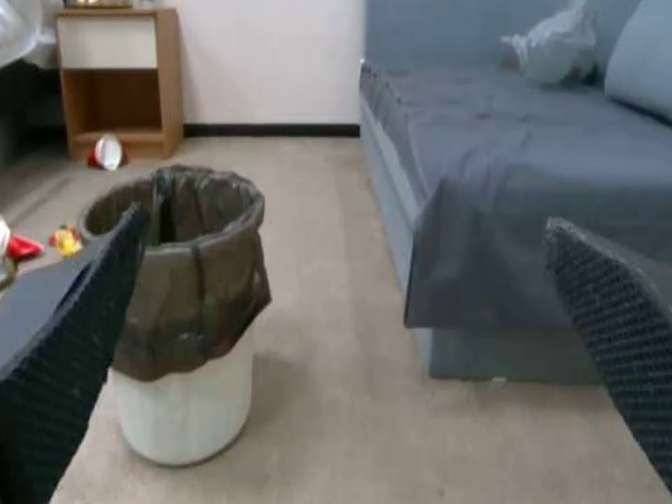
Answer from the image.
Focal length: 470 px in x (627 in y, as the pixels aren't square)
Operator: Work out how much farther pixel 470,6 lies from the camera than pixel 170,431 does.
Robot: 1124 millimeters
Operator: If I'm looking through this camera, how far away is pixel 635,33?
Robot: 1073 millimeters
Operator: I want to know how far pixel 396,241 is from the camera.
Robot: 1031 millimeters
